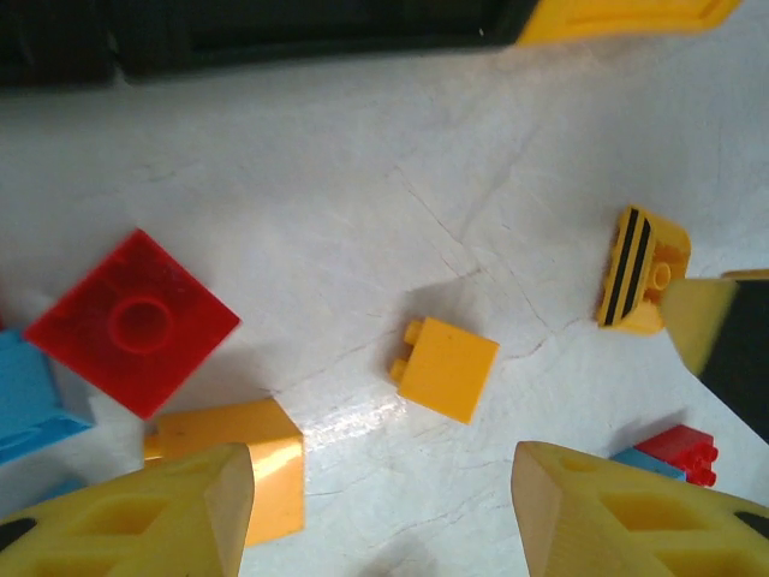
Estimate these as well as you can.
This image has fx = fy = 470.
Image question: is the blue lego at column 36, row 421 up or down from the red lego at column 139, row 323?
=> down
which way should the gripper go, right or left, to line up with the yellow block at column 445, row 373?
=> right
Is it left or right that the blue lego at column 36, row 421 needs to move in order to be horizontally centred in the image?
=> right
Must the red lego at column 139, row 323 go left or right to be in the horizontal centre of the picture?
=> right
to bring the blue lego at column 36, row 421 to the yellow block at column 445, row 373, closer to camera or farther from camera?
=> farther
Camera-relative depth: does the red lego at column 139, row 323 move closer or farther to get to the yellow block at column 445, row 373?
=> farther
